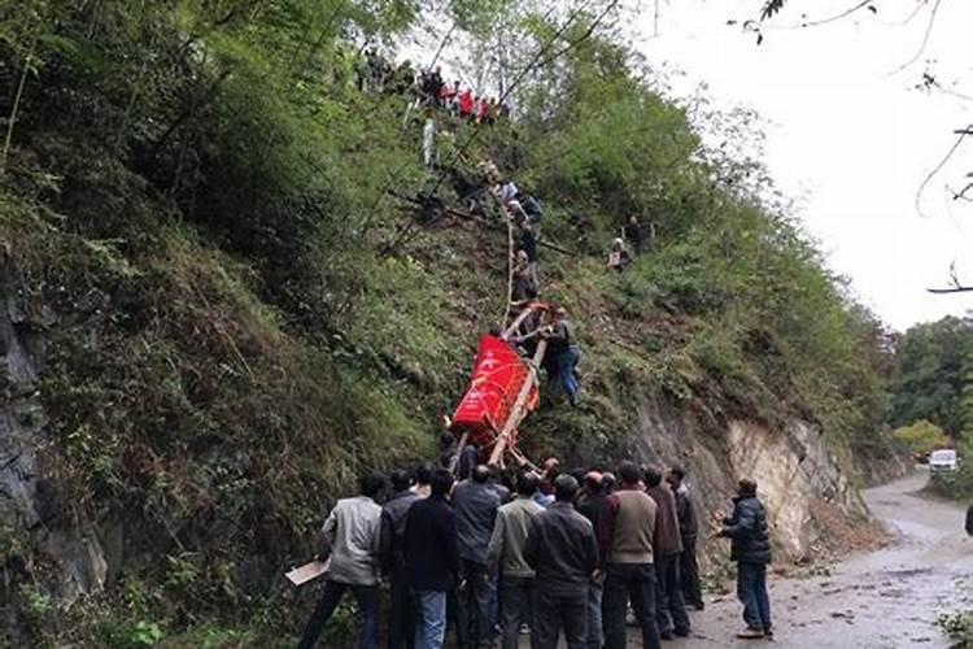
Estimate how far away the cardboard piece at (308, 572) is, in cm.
733.6
